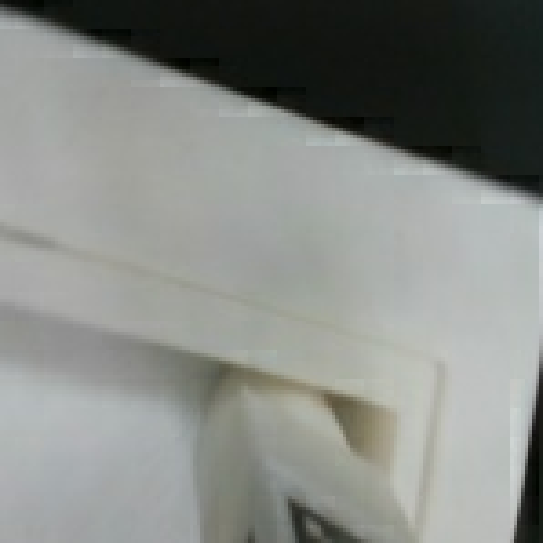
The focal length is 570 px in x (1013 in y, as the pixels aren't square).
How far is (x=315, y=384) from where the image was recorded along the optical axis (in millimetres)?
107

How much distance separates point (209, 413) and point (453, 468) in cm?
5.4

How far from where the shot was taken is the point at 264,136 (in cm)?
10.1

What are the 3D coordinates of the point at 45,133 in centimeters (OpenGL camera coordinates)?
(-3.7, 1.3, -9.5)

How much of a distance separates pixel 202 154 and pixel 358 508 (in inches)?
1.68

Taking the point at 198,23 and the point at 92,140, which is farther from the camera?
the point at 198,23

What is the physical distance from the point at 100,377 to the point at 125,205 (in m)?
0.038

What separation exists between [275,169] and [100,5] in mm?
47

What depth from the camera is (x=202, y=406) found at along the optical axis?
0.132 metres

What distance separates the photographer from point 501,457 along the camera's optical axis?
11.4 cm

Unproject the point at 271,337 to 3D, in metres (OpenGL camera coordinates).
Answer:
(0.000, -0.007, -0.105)

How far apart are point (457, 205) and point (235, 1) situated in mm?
53

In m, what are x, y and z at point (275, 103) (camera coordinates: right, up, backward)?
(0.001, 0.021, -0.130)

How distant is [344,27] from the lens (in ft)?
0.428

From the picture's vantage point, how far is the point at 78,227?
0.321 feet

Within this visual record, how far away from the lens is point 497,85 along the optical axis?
0.451 feet

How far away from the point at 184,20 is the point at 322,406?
0.055 m

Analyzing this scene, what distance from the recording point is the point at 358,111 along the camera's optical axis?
13.3 centimetres

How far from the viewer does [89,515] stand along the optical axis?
0.131m

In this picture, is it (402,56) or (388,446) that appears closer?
(388,446)

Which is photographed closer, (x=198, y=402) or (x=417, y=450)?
(x=417, y=450)
